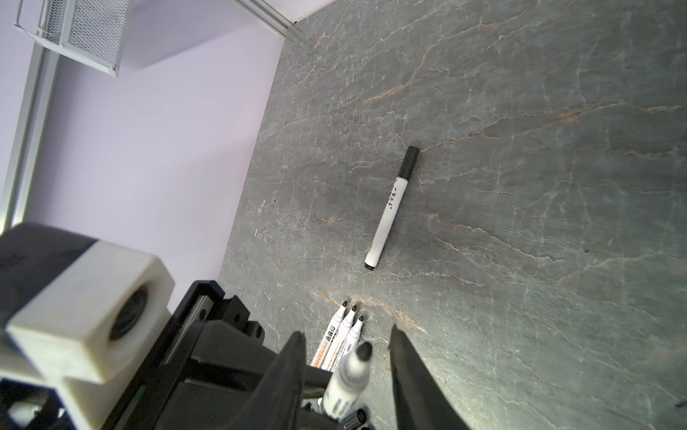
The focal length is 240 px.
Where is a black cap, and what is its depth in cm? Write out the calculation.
Pixel: (413, 151)
Endpoints: (403, 177), (414, 146)
Size in pixels = √((414 − 403)² + (177 − 146)²) = 33 px
Physical size ≈ 3.3 cm
Distance = focal length × physical size ÷ size in pixels = 240 × 3.3 ÷ 33 = 24.0 cm
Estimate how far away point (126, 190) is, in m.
0.547
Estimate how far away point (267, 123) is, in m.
0.615
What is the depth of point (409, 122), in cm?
28.3
